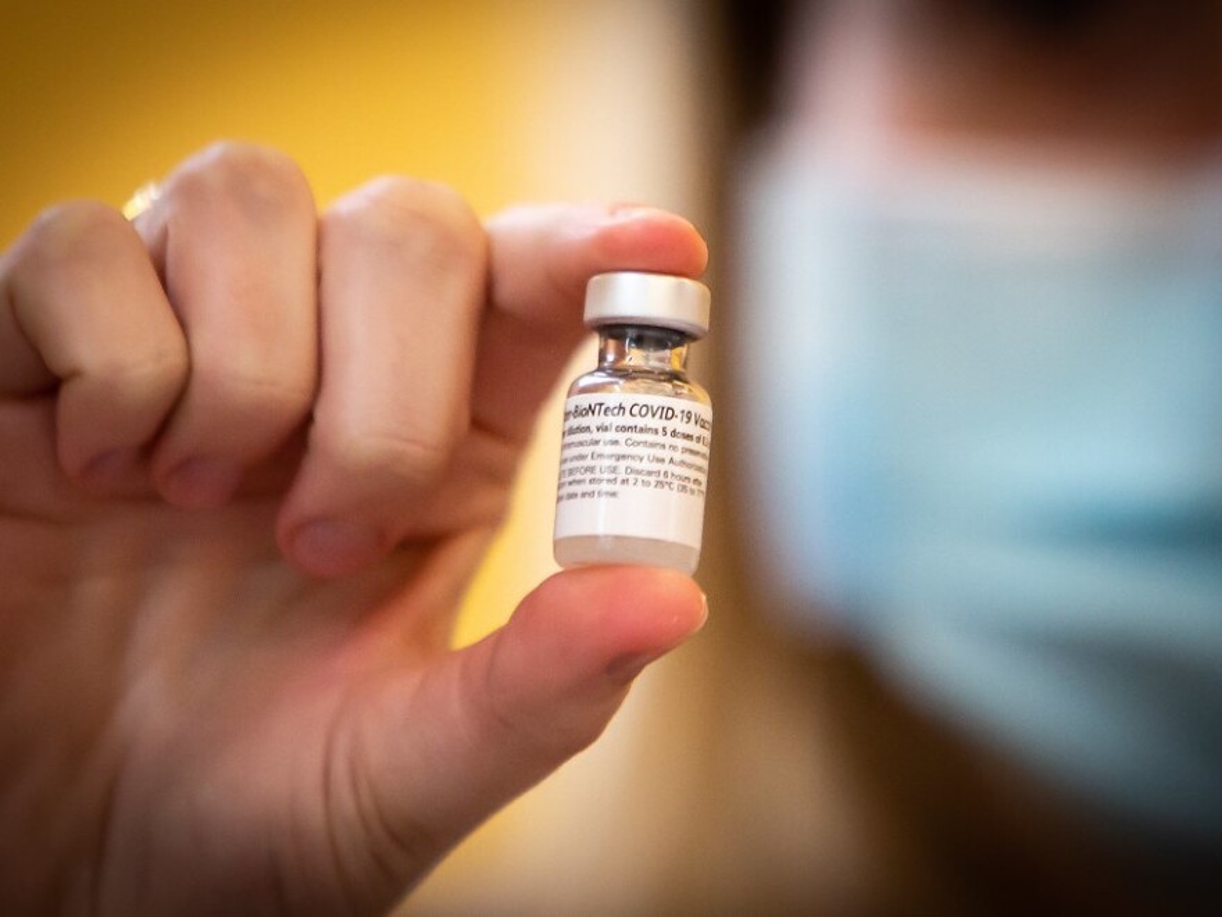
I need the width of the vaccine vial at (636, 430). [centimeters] Roughly 1.6 centimetres.
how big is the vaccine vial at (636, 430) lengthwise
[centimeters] Roughly 3.2 centimetres.
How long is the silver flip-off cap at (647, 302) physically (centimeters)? Roughly 1.4 centimetres.
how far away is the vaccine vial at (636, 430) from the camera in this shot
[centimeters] Roughly 14.0 centimetres.
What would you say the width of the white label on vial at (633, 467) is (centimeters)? Roughly 1.6 centimetres.
